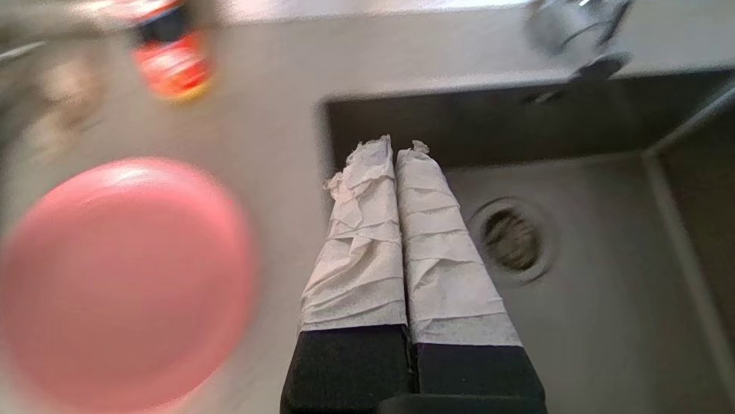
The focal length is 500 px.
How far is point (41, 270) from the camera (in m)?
0.398
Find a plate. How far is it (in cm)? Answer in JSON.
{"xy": [116, 283], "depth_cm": 41.0}
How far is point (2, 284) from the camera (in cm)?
37.9
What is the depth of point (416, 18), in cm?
53.8
